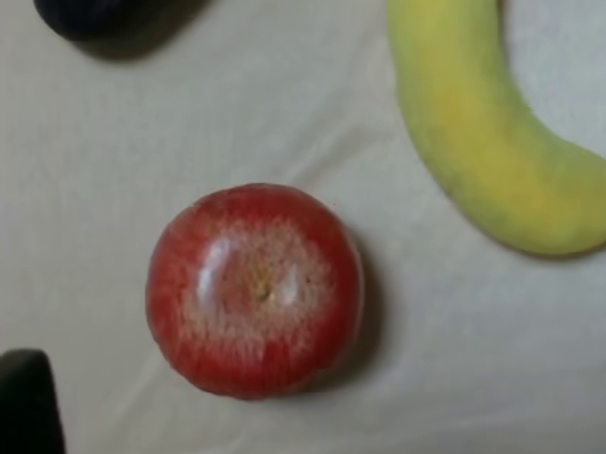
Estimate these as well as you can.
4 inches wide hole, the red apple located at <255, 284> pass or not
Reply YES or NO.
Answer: YES
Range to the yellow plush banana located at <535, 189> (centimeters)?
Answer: 32.3 centimeters
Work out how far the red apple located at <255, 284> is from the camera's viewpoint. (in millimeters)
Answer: 280 millimeters
